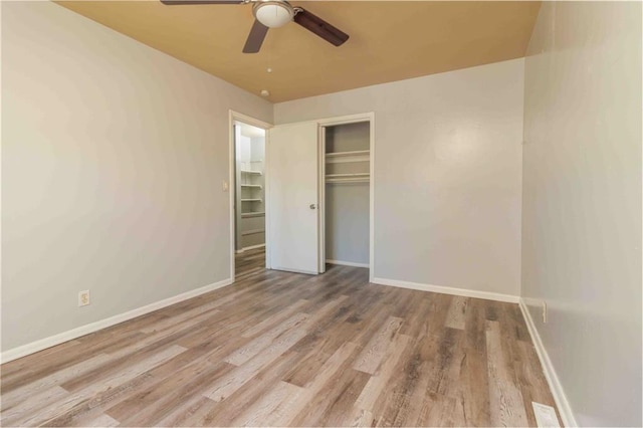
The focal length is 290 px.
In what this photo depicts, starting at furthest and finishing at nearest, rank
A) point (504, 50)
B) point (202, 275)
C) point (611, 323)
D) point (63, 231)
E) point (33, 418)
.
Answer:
point (202, 275) > point (504, 50) > point (63, 231) > point (33, 418) > point (611, 323)

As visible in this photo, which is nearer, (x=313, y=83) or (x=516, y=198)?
(x=516, y=198)

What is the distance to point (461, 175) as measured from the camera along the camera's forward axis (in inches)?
124

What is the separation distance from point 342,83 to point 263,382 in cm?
322

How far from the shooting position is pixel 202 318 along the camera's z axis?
2.58m

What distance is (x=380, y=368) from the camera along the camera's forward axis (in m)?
1.82

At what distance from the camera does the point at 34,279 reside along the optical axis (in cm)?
202

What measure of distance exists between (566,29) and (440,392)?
2.05m

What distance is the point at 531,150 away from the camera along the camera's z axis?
2.43 meters

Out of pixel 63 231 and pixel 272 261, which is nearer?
pixel 63 231

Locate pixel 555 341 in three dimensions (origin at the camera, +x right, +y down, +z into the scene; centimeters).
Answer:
(130, 71, 163)

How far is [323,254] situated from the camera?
420cm

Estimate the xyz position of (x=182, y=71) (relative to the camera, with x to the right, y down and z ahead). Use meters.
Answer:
(-1.42, -1.45, 2.97)

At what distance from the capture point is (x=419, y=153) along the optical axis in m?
3.37

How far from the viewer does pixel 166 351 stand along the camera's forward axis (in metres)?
2.03

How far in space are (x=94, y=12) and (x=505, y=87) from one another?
3646 mm

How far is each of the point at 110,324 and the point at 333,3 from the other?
3.04 m

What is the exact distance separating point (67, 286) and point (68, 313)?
8.2 inches

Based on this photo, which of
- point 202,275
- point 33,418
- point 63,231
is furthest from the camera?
point 202,275

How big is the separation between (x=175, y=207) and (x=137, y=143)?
684 mm

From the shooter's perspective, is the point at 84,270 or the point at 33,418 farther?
the point at 84,270

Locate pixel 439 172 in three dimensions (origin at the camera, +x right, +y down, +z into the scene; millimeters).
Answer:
(1323, -467, 3273)

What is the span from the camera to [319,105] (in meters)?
4.00
